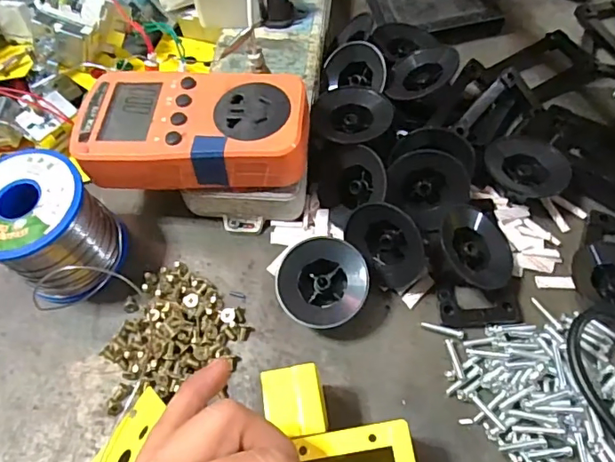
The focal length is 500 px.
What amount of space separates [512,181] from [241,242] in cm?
17.0

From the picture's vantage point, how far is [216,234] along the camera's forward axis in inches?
12.39

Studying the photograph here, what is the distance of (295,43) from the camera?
0.351 metres

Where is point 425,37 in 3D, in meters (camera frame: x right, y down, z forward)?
(0.086, -0.141, 0.367)

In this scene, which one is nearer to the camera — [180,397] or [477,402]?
[180,397]

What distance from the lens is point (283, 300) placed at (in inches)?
10.57

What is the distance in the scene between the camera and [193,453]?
168 millimetres

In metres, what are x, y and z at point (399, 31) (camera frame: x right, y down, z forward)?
(0.068, -0.147, 0.370)

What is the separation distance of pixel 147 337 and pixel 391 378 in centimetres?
13.5

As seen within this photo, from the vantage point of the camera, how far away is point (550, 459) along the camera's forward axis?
23.8cm

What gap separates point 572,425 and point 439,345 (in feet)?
0.232

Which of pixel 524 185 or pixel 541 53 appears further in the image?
pixel 541 53

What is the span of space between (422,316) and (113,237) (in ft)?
0.619

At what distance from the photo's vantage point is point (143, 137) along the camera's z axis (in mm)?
271

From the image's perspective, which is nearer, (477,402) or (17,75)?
(477,402)

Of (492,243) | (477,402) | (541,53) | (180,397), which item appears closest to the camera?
(180,397)

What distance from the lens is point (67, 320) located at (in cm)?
29.3

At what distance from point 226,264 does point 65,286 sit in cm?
9.5

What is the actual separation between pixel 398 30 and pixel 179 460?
12.66 inches

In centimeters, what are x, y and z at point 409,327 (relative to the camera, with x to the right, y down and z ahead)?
(5.6, 5.3, 27.7)

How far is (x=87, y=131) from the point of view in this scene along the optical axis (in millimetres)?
278

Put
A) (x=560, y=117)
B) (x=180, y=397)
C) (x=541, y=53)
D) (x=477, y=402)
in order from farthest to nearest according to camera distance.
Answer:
(x=541, y=53) > (x=560, y=117) > (x=477, y=402) > (x=180, y=397)

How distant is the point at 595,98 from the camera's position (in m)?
0.352
